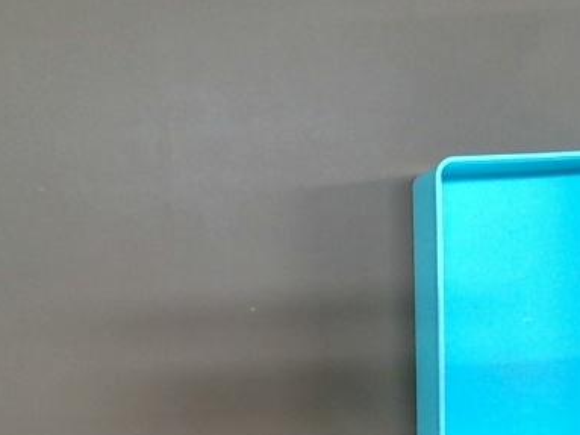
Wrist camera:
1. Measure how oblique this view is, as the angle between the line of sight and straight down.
4°.
